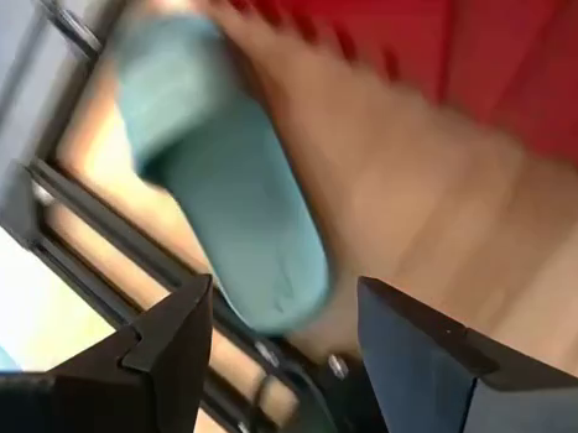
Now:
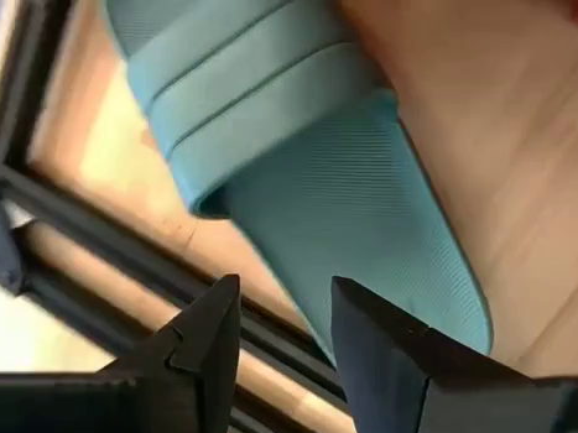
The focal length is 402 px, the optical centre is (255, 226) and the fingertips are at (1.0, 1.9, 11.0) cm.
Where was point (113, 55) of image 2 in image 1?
[116, 87]
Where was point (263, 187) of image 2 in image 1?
[190, 166]
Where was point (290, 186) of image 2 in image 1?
[210, 171]
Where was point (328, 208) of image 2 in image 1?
[232, 186]
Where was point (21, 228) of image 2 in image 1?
[43, 205]
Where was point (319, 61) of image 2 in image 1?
[214, 76]
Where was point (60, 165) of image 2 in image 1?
[77, 163]
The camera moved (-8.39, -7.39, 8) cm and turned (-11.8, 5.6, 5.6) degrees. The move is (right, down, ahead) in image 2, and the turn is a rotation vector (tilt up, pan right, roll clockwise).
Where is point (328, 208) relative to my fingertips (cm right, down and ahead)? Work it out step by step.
Same point in image 1: (232, 186)
Lens distortion: small
Without the rotation = (232, 186) rotated by (11.8, -5.6, -5.6) degrees = (182, 103)
Parallax in x = 182 - 328 = -146 px
Pixels from centre = 182 - 255 = -73 px
Depth = (focal length · move right - pixels from centre · move ahead) / parallax = (402 · (-8.39) - (-73) · 8) / (-146) = (-3372.78 - (-584)) / (-146) = -2788.78 / (-146) = 19.1 cm
Right of the camera = (x - centre x) · depth / focal length = (328 - 255) · 19.1 / 402 = 3.5 cm
Down from the camera = (y - centre y) · depth / focal length = (208 - 226) · 19.1 / 402 = -0.9 cm
From the fingertips = (right, down, depth) - fingertips = (3.5, -0.9, 19.1) - (1.0, 1.9, 11.0) = (2.5, -2.8, 8.1) cm
Between the fingers? no
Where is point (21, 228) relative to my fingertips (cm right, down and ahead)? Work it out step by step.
Same point in image 1: (43, 205)
Lens distortion: small
Without the rotation = (43, 205) rotated by (11.8, -5.6, -5.6) degrees = (-23, 141)
Parallax in y = 141 - 228 = -87 px
Pixels from centre = 141 - 226 = -85 px
Depth = (focal length · move down - pixels from centre · move ahead) / parallax = (402 · (-7.39) - (-85) · 8) / (-87) = (-2970.78 - (-680)) / (-87) = -2290.78 / (-87) = 26.3 cm
Right of the camera ≈ -15.5 cm
Down from the camera ≈ 0.1 cm
From the fingertips = (right, down, depth) - fingertips = (-15.5, 0.1, 26.3) - (1.0, 1.9, 11.0) = (-16.5, -1.8, 15.3) cm
Between the fingers? no
